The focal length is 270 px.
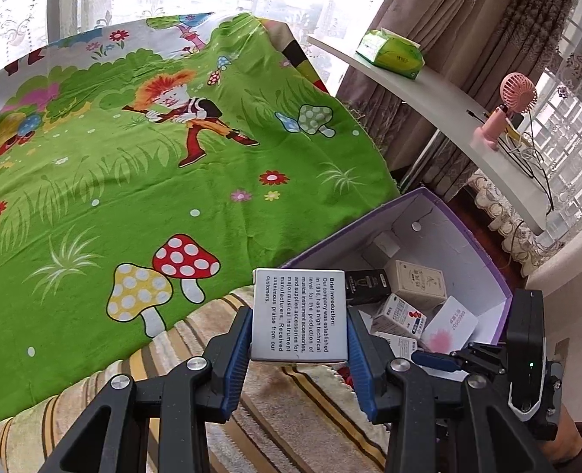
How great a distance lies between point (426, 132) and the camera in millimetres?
1069

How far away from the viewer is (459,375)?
261 mm

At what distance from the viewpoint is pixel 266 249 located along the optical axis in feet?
0.836

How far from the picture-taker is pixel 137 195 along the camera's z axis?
10.20 inches

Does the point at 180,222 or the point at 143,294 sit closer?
the point at 143,294

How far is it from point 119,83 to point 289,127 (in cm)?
34.5

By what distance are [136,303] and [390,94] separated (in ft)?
3.639

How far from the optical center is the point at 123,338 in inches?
6.94

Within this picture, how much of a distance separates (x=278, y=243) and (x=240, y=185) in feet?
0.294

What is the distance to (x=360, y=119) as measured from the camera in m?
1.003

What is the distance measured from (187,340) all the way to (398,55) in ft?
2.073

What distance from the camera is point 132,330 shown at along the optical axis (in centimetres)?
18.3

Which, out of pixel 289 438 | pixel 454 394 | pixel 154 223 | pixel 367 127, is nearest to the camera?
pixel 454 394

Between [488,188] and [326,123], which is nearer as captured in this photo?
[326,123]

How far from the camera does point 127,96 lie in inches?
14.09

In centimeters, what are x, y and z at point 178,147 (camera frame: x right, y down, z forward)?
(-14.9, -11.9, 31.8)

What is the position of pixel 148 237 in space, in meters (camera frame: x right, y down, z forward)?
(-0.140, 0.000, 0.235)

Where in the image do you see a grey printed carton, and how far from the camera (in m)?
[300, 317], 0.105 m
